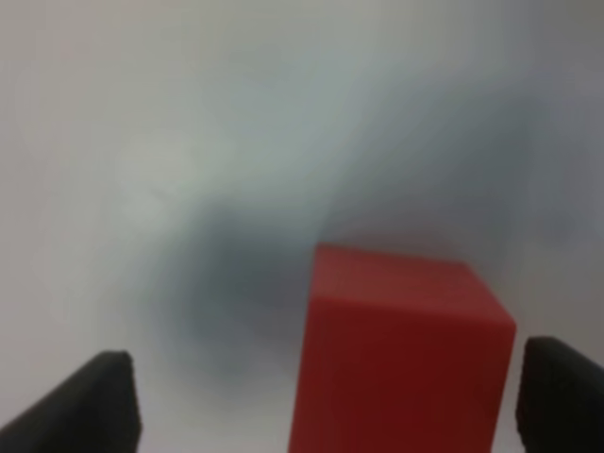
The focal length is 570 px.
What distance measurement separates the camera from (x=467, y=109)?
139 mm

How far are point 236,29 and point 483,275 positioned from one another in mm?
87

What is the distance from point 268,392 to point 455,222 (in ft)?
0.22

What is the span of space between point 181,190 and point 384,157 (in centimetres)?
5.2

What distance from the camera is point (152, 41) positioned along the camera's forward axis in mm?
138

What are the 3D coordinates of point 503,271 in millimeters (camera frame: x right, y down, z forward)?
(52, 11, 147)

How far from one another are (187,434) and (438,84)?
11.5 cm

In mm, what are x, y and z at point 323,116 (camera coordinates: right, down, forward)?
(6, -28, 140)

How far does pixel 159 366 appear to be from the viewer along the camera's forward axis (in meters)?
0.16

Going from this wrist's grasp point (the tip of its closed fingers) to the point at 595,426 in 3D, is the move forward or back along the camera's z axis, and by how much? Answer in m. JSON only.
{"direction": "back", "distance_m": 0.029}

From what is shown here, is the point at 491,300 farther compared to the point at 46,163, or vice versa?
the point at 46,163

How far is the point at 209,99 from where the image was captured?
141 mm

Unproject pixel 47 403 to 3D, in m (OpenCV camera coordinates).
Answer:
(-0.042, 0.029, 0.095)

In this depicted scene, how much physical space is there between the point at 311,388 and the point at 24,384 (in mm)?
93

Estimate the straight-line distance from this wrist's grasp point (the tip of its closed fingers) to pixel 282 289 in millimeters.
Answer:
35

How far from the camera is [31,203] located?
0.15 meters

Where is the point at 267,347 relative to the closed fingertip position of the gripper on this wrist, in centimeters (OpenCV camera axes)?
(-1.3, 0.1, 3.4)

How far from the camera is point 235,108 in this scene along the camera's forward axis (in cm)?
14.1

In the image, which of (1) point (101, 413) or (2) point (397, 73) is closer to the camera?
(1) point (101, 413)

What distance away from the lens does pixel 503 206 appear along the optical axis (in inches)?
5.64

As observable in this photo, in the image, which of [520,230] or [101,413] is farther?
[520,230]

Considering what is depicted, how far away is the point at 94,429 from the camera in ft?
0.32

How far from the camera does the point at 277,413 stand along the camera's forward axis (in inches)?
6.21

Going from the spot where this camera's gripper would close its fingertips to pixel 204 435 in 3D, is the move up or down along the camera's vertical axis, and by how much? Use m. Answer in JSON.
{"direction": "down", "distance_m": 0.027}

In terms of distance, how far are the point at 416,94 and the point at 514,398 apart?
0.09 meters
